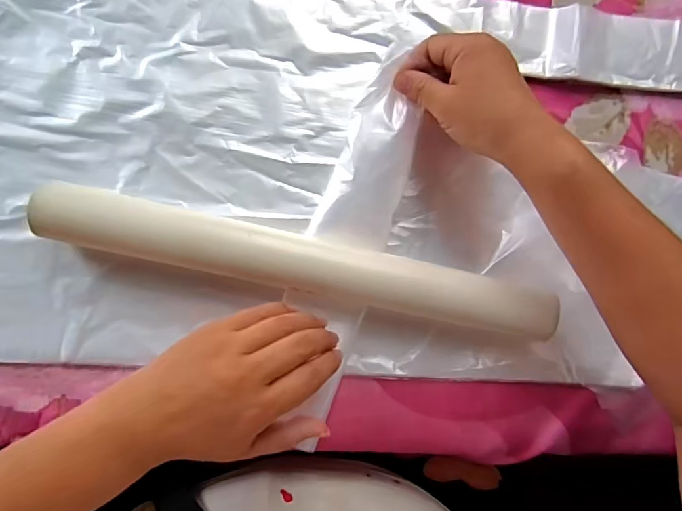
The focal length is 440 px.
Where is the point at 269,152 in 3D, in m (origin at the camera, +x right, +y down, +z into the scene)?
(-0.053, -0.077, 0.334)

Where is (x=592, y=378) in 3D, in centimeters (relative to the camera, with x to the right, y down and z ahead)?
(20.1, 9.8, 34.4)

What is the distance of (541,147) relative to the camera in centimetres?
26.0

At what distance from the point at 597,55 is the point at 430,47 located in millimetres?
159

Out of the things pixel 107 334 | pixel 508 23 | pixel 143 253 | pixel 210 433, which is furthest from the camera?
pixel 508 23

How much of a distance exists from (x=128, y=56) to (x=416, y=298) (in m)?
0.277

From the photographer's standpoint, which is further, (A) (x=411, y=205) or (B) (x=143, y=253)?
(A) (x=411, y=205)

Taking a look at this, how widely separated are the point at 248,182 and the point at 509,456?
0.304 m

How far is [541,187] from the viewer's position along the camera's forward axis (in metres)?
0.268

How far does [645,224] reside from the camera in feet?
0.796

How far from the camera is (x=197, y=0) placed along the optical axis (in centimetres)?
33.7

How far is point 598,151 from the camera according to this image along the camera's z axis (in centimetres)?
34.0

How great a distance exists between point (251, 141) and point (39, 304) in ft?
0.618

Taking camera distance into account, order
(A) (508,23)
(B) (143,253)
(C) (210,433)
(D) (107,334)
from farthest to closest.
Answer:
(A) (508,23)
(D) (107,334)
(B) (143,253)
(C) (210,433)

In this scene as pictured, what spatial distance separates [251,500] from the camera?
330 millimetres

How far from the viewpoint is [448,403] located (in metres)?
0.341

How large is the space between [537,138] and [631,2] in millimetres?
223

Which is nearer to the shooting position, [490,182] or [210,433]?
[210,433]

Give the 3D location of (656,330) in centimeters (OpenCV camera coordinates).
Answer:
(17.6, 4.2, 23.9)

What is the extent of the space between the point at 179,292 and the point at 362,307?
13.6 centimetres

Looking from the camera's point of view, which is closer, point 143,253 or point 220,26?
point 143,253

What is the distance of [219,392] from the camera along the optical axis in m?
0.239

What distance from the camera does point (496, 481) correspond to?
0.425 metres
